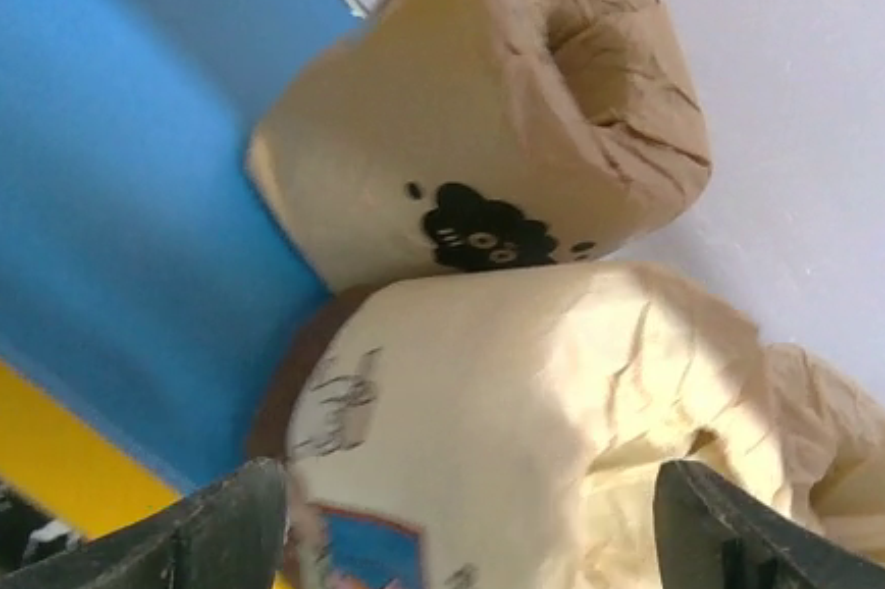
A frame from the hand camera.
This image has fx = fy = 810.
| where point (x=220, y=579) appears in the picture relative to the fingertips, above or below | below |
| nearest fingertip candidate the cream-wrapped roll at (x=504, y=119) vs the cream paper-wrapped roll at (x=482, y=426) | cream paper-wrapped roll |
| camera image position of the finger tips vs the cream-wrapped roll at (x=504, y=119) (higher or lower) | lower |
